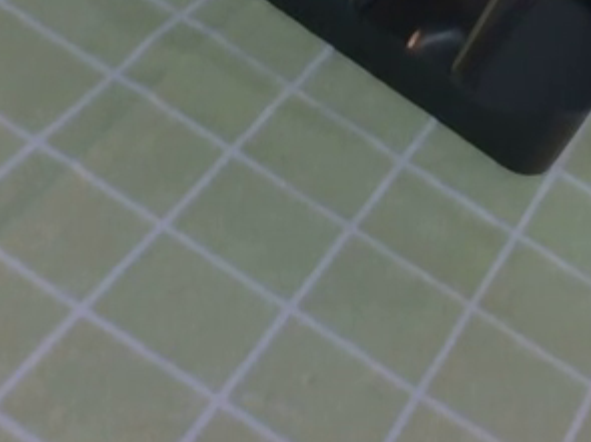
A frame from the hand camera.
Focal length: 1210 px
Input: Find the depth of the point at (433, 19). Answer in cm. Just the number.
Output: 48.9
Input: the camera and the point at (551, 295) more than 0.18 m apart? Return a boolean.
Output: True
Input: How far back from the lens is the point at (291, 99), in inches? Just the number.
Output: 17.4
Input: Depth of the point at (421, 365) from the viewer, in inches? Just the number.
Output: 15.4
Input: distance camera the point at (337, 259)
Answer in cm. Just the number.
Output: 40.7
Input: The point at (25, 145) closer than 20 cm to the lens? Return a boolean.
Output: False
